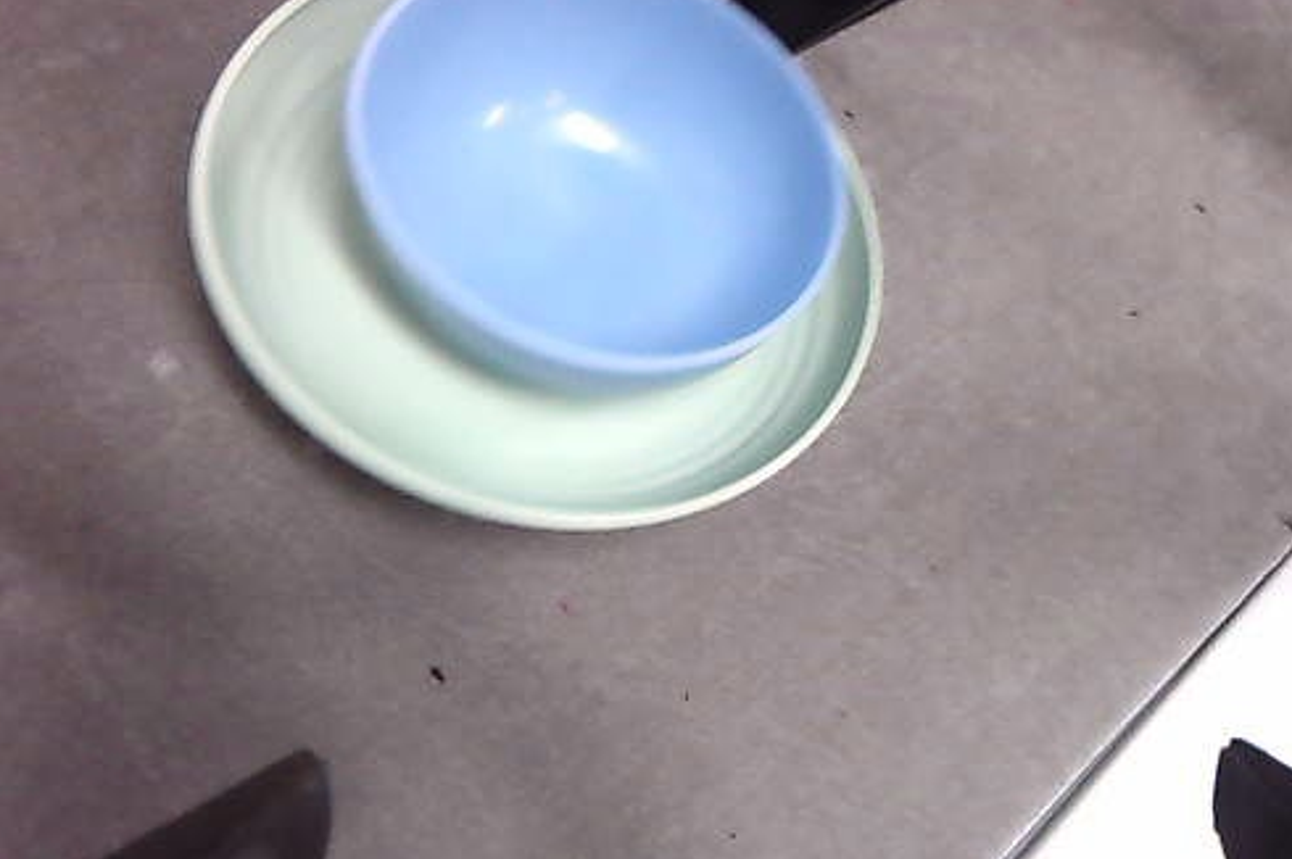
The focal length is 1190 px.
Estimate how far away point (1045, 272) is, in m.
0.50
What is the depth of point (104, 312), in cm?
38.4
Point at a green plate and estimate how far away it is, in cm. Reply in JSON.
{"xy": [478, 443], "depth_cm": 37.3}
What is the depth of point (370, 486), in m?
0.38
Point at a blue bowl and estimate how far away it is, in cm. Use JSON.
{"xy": [594, 159], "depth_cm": 41.8}
